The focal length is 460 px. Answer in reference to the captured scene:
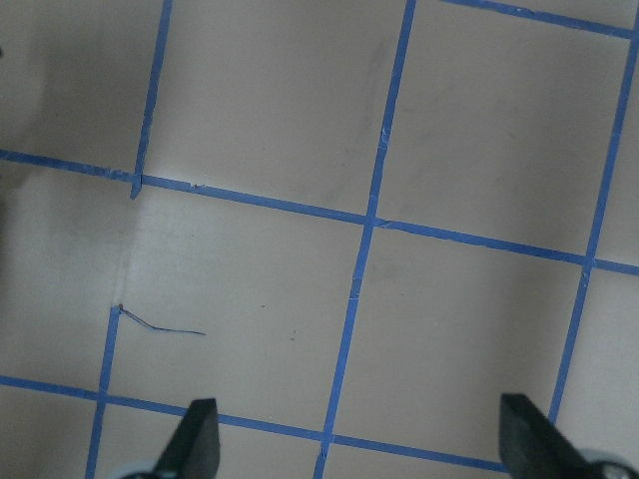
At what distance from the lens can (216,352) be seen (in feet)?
1.630

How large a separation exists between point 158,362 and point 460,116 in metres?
0.412

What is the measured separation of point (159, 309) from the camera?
49.3 cm

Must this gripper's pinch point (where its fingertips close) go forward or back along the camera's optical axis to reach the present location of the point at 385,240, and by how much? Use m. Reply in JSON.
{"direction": "forward", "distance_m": 0.330}

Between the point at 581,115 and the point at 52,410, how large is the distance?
64.4 centimetres

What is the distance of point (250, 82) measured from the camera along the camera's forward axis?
47.7cm

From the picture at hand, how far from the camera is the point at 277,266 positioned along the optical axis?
491mm

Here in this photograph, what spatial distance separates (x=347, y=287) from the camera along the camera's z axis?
19.42 inches

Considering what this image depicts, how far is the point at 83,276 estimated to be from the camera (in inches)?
19.27

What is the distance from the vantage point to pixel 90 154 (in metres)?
0.480

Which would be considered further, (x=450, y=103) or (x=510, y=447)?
(x=450, y=103)

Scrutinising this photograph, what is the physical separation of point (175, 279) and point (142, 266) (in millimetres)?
37

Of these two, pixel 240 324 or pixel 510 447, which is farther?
pixel 240 324

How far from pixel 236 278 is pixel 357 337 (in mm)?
144

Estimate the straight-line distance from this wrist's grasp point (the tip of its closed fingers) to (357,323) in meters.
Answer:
0.339

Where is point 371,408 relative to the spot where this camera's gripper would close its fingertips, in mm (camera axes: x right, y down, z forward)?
(43, 126, 343)

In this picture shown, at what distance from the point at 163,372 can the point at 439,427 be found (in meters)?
0.305

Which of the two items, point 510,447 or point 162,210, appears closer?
point 510,447

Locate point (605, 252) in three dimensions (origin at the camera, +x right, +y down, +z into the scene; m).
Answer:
(0.303, 0.014, 0.494)

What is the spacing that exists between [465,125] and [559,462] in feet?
1.381

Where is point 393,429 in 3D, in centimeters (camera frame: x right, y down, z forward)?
(7.9, 20.7, 50.5)

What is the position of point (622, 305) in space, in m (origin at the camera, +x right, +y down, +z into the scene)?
(0.325, 0.072, 0.499)

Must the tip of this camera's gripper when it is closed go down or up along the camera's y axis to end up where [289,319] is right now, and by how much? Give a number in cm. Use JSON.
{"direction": "down", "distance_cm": 2.8}

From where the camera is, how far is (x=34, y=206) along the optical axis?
0.483 meters

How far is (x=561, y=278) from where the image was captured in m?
0.496
